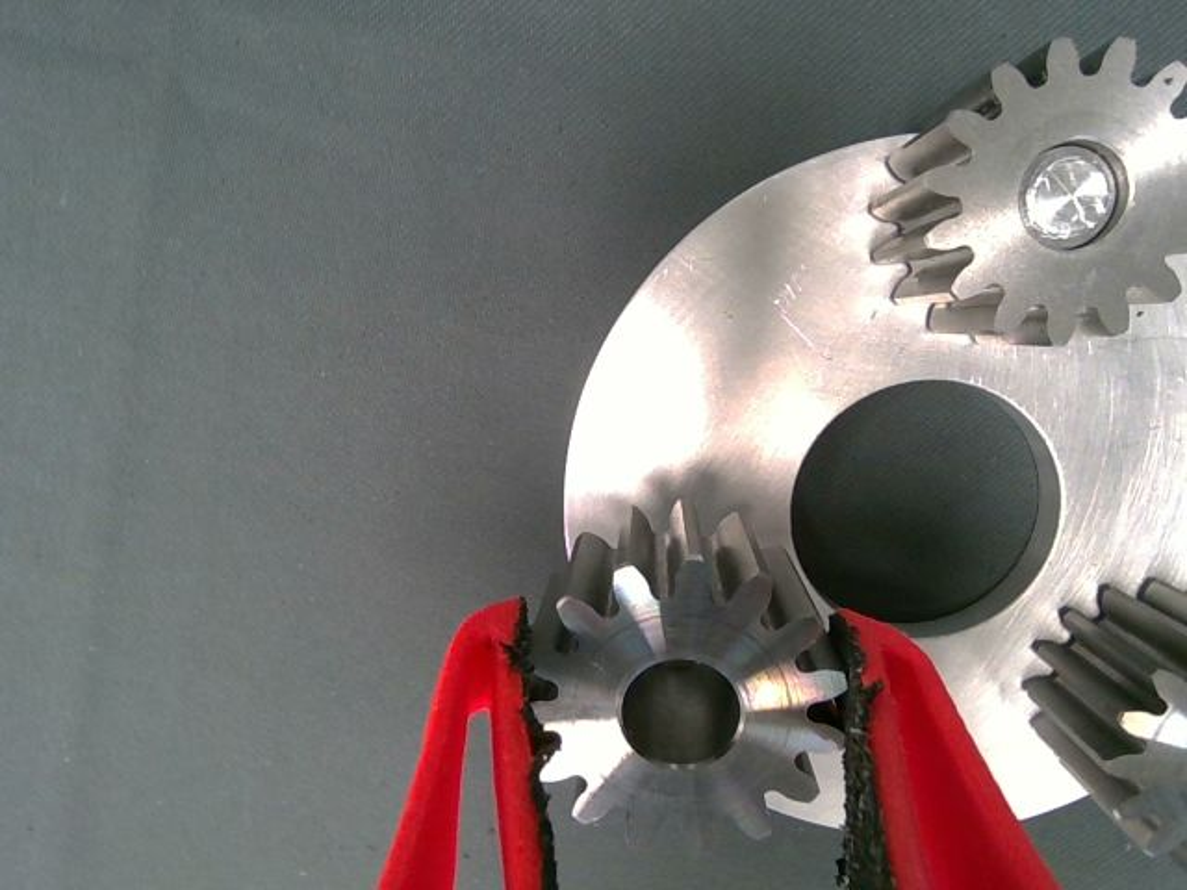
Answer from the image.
Determine the physical width of the bright carrier pin.

1.5 centimeters

What's the distance to the bright carrier pin from the camera position?
A) 6.1 centimeters
B) 16.9 centimeters
C) 10.1 centimeters

C

